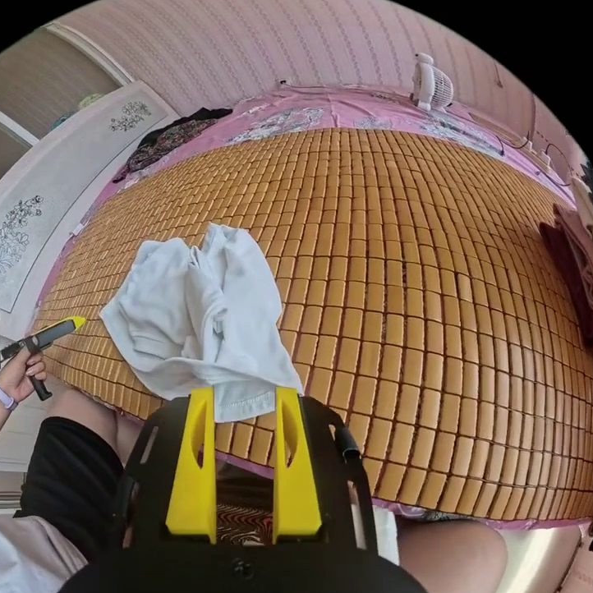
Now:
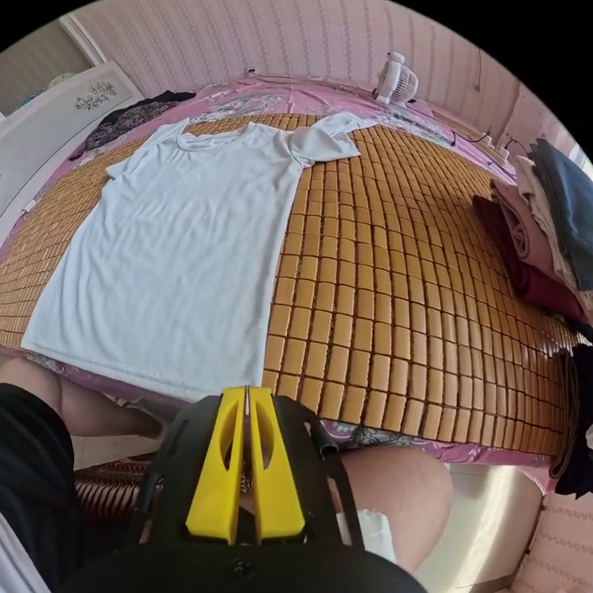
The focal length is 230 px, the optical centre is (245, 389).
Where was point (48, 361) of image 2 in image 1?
[103, 399]
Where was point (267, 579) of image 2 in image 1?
on the gripper
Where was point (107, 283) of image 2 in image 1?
[163, 326]
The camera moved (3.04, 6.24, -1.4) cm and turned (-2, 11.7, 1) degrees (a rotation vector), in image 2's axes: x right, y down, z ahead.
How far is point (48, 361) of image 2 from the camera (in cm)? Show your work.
In image 1: (103, 399)
Lens distortion: too large to triangulate
Depth by eye ≈ 33.2 cm
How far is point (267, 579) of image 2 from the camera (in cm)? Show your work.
In image 1: it moves with the camera, so can't triangulate
Depth by eye ≈ 4.2 cm
